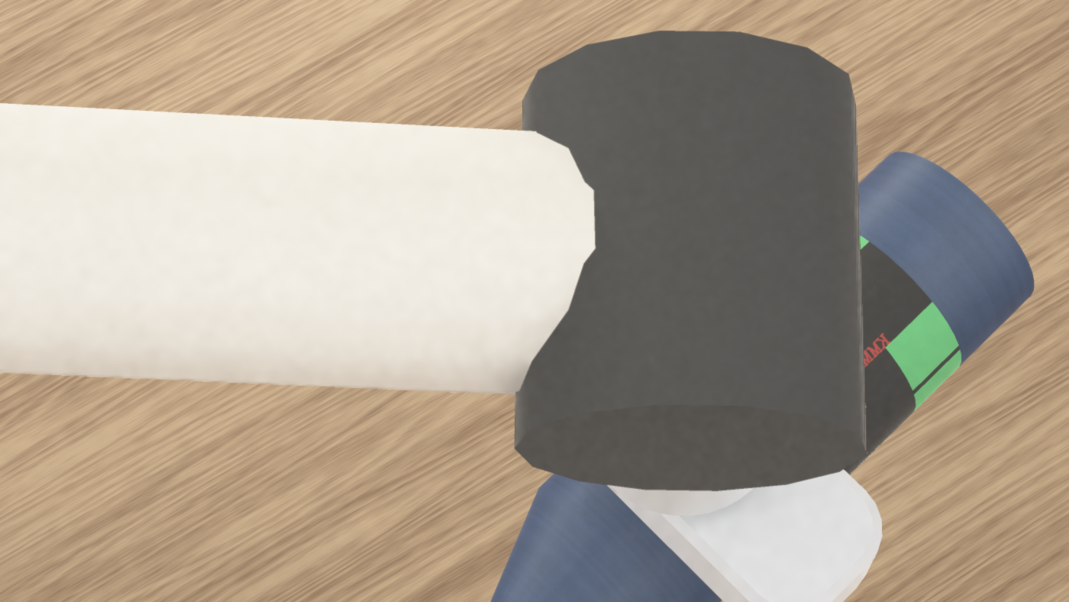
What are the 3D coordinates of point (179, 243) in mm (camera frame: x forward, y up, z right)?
(483, 13, -83)

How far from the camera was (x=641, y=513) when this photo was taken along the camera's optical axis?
68.8cm

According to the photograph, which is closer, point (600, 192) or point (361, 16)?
point (600, 192)

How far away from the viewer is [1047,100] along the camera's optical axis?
1.178 metres

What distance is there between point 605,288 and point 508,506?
63.0 centimetres

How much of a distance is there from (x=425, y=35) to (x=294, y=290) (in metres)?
0.721

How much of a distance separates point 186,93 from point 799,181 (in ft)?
2.427

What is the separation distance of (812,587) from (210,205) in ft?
0.829

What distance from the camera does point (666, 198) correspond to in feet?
1.596

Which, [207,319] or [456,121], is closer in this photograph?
[207,319]

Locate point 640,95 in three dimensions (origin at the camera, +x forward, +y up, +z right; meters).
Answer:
(0.497, 0.049, 0.025)

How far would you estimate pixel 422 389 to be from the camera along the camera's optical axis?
518mm

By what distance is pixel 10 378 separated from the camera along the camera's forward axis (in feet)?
3.701

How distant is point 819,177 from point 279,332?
0.135 m

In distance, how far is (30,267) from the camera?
1.580 feet

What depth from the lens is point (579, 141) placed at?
1.647ft

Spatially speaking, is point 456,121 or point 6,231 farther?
point 456,121

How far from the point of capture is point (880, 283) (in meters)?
0.748

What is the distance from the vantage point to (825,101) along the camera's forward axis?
20.05 inches

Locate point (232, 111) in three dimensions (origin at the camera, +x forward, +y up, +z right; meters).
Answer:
(1.177, 0.107, -0.171)

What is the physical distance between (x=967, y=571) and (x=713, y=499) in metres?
0.498
